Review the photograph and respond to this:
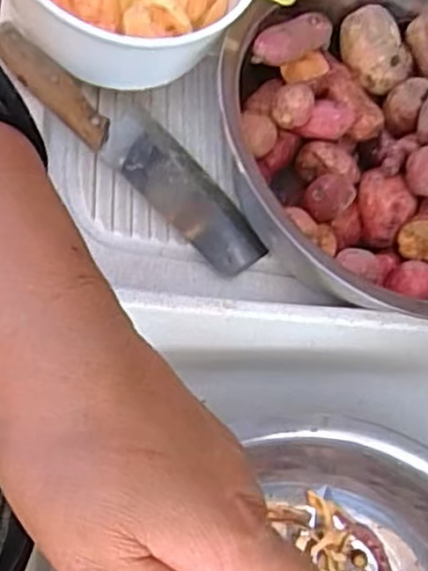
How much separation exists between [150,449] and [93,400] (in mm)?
20

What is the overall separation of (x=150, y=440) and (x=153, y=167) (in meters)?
0.44

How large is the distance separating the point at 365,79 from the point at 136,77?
23.0 centimetres

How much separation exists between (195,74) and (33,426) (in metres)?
0.56

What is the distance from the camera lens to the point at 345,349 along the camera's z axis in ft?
2.13

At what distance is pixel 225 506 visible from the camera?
18.4cm

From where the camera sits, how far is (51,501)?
0.568 ft

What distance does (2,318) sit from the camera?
0.18m

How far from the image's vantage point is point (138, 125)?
0.61 meters

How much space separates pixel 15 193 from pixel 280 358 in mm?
493

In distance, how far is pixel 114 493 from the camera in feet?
0.56

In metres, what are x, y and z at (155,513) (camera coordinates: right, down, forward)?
(-0.015, 0.059, 0.173)

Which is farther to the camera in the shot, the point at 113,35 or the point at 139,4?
the point at 139,4

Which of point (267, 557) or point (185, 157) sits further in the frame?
point (185, 157)

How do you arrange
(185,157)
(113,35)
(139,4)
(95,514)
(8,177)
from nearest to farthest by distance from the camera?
(95,514)
(8,177)
(113,35)
(139,4)
(185,157)

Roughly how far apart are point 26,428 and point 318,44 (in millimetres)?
540

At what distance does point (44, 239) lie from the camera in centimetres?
19.4

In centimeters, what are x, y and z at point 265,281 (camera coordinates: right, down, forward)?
(4.6, -0.3, 61.9)

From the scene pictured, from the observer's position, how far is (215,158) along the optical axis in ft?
2.16

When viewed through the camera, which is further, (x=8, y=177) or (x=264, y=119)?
(x=264, y=119)

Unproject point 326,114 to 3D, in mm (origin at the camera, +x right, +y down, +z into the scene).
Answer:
(99, -150, 618)

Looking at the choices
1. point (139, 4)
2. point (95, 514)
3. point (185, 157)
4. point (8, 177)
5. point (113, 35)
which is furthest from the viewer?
point (185, 157)

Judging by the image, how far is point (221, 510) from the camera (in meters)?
0.18
